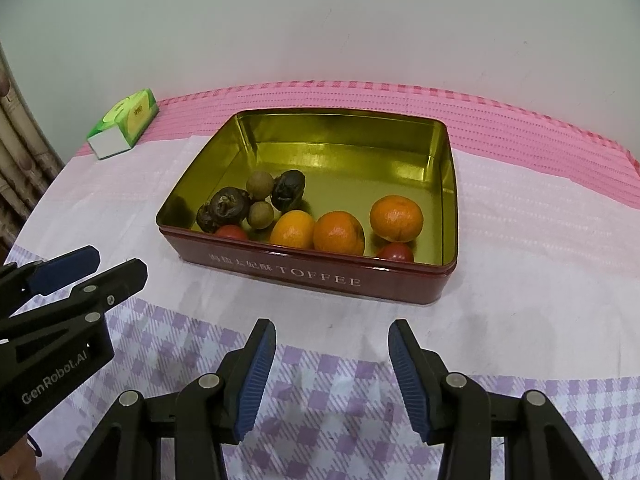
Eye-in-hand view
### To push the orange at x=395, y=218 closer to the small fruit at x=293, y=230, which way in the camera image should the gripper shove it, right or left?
left

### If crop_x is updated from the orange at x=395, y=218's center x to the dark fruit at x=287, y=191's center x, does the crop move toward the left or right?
left

